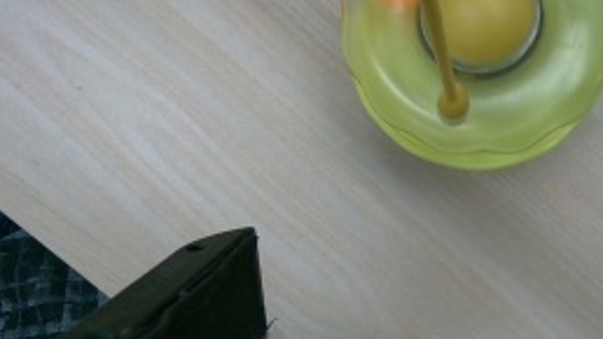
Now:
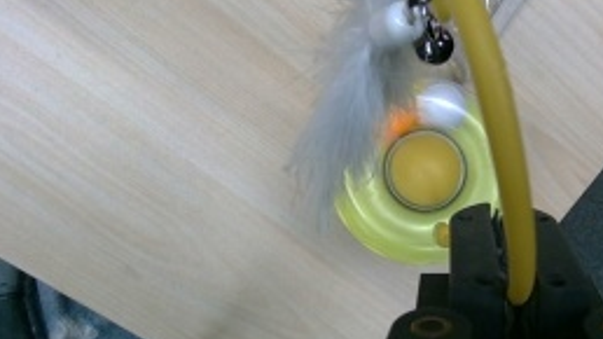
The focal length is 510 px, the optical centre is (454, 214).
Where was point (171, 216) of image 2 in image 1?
[344, 263]
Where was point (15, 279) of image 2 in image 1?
hidden
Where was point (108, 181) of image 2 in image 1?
[268, 208]
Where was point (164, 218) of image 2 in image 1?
[334, 266]
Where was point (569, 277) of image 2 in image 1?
on the gripper
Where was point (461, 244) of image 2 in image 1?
on the gripper
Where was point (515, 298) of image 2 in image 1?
on the gripper
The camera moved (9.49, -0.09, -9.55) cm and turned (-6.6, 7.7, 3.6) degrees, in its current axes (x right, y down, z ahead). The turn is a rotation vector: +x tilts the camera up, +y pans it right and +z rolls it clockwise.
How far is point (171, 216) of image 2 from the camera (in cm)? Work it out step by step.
Same point in image 1: (344, 263)
Lens distortion: small
Corrected for the turn = (344, 263) rotated by (6.6, -7.7, -3.6) degrees = (272, 214)
Shift in x = 272 - 171 = 101 px
Pixels from centre = 272 - 454 = -182 px
Depth = (focal length * move right - pixels from centre * move ahead) / shift = (510 * 9.49 - (-182) * (-9.55)) / 101 = (4839.9 - 1738.1) / 101 = 3101.8 / 101 = 30.7 cm
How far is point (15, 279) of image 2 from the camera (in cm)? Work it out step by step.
Same point in image 1: hidden, so can't triangulate
Depth by eye ~ 30.4 cm
